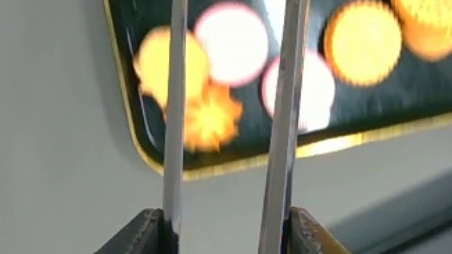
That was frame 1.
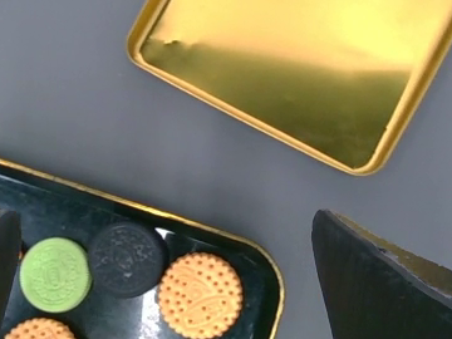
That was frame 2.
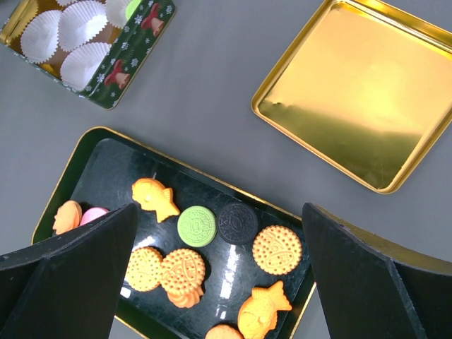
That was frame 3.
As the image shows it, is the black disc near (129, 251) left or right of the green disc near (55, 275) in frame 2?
Right

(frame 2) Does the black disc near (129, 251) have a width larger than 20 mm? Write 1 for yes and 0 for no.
1

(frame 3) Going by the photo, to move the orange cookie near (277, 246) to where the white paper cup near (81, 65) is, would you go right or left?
Left

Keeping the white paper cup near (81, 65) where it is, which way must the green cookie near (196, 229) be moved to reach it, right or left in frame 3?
Left

